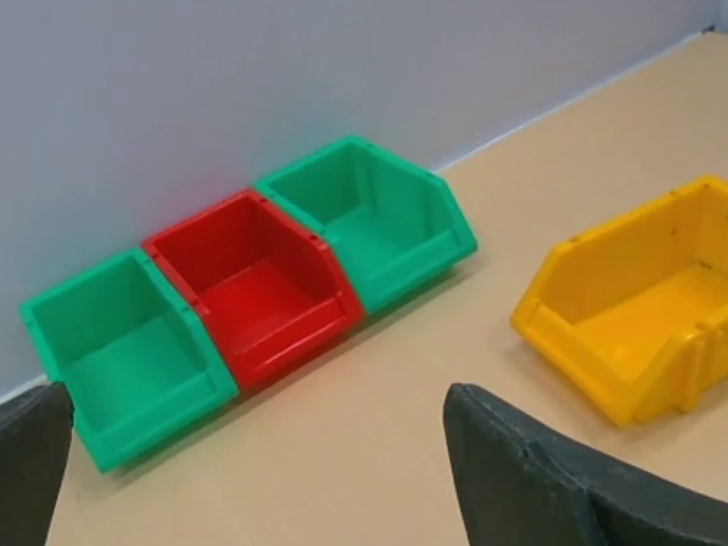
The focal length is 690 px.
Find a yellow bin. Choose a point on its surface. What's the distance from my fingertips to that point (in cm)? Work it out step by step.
Where the fingertips would meet: at (256, 396), depth ≈ 14.9 cm
Yellow bin: at (704, 284), depth ≈ 52.8 cm
Ahead = object depth − fingertip depth = 52.8 − 14.9 = 37.9 cm
Right of the fingertips ≈ 33.4 cm
Down from the fingertips ≈ -4.5 cm
Straight-line distance = √(ahead² + right² + down²) = √(37.9² + 33.4² + (-4.5)²) = 50.7 cm
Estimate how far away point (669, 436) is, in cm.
44.4
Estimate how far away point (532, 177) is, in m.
0.69
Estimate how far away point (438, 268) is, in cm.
58.1
